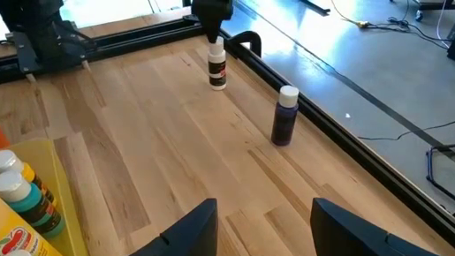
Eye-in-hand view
Euclidean distance to the dark bottle located at (284, 116) from fingertips - 34 cm
